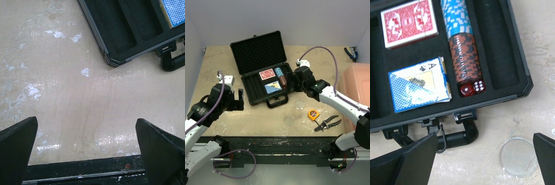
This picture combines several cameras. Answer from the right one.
Given the handle @ (x=457, y=135) and the red card deck @ (x=409, y=23), the closer one to the gripper is the handle.
To be level with the blue card deck @ (x=418, y=85), the gripper must still advance 11.2 cm.
To be in line with the blue card deck @ (x=418, y=85), the fingertips should slide 10.1 cm to the left.
